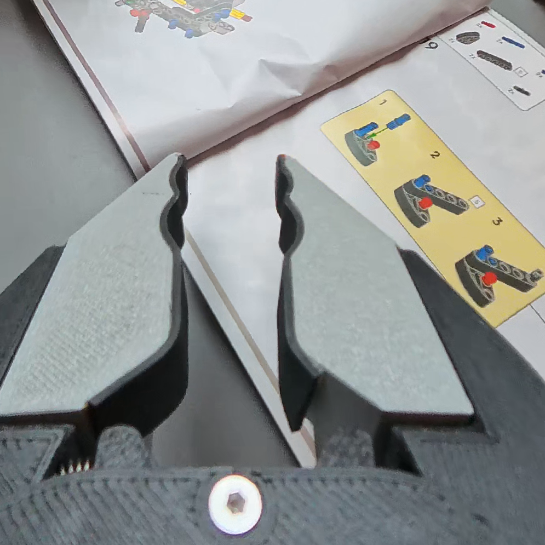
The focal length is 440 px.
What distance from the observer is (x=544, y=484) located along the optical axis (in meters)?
0.064

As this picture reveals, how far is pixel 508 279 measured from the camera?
0.171m

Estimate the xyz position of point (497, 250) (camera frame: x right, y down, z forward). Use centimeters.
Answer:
(8.3, -1.1, 17.4)

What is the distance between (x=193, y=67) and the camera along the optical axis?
7.06 inches

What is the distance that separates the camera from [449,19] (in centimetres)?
20.1

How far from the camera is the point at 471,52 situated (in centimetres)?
20.0

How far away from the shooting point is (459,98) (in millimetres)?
192

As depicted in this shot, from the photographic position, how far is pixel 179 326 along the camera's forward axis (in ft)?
0.255

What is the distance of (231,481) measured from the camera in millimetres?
57

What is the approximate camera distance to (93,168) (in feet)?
0.580
